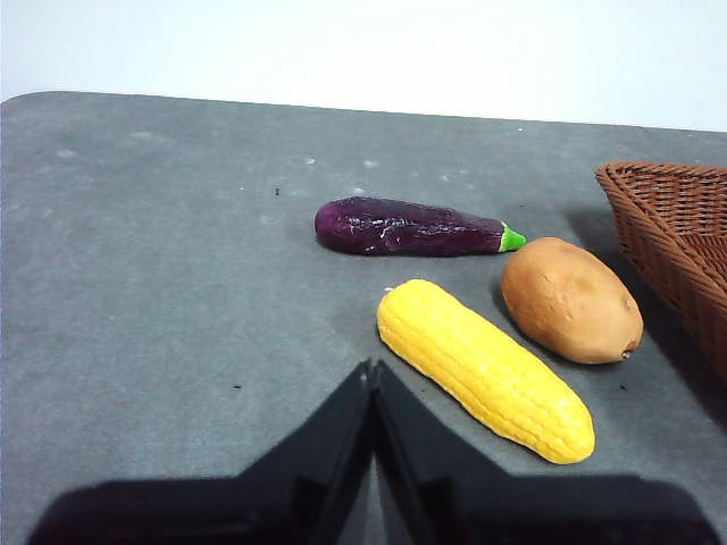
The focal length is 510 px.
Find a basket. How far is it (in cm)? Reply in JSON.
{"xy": [670, 207], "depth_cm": 44.6}
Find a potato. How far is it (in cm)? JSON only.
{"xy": [566, 300], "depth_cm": 29.2}
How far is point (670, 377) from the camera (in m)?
0.312
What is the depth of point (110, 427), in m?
0.247
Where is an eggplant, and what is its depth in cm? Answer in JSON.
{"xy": [365, 226], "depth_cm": 38.2}
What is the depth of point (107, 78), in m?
0.675
